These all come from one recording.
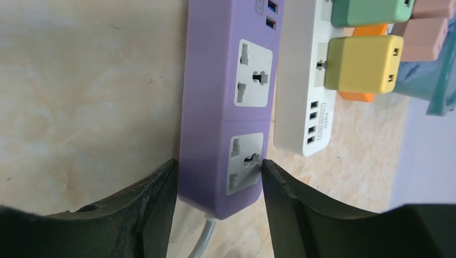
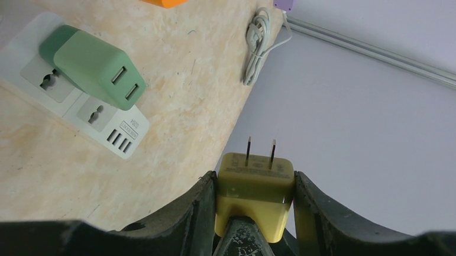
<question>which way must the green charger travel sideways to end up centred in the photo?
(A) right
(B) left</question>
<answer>A</answer>
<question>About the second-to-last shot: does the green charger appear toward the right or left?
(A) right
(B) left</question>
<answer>A</answer>
